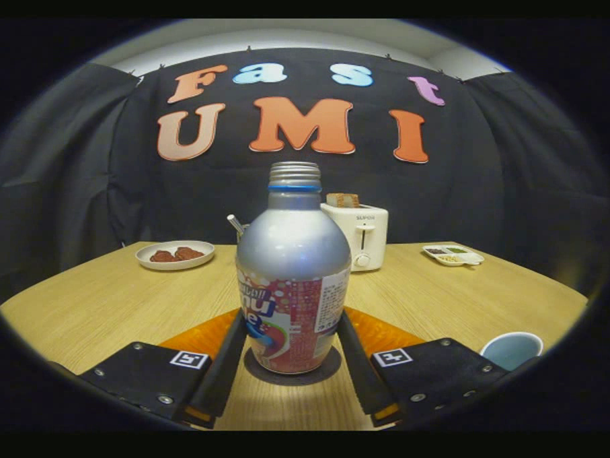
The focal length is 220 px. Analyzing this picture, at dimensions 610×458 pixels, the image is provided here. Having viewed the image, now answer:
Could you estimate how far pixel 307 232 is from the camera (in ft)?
0.348

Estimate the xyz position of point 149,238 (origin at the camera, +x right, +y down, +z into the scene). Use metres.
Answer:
(-0.677, 0.046, 0.792)

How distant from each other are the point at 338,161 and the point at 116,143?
0.986 metres

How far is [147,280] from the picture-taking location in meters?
0.345

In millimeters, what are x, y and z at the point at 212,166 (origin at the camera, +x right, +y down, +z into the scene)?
(-338, -269, 741)

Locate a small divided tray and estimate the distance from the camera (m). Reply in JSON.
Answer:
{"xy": [452, 254], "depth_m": 0.502}

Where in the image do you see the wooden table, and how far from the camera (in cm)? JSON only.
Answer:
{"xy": [118, 306], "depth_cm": 23.7}

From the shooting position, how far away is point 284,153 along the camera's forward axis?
737 mm

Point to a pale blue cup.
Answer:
(511,349)

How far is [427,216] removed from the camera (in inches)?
30.10

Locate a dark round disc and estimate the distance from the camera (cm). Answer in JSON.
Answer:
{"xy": [253, 368], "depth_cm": 17.5}

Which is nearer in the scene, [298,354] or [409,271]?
[298,354]

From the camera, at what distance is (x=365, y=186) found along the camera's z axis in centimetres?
75.2

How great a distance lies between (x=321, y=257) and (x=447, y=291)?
374mm

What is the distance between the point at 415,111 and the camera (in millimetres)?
704

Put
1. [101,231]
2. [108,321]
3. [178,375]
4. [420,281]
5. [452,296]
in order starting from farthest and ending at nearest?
[101,231] > [420,281] > [452,296] > [108,321] > [178,375]

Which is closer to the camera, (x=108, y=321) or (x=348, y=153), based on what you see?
(x=108, y=321)

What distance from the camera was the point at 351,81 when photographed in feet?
2.272

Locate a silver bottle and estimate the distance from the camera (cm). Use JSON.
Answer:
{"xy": [293, 272], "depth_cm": 9.9}

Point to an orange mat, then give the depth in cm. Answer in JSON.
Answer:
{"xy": [199, 336], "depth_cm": 9.8}

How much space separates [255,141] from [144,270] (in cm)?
60.8

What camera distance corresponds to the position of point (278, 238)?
0.104 meters

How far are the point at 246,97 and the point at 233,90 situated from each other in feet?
0.270
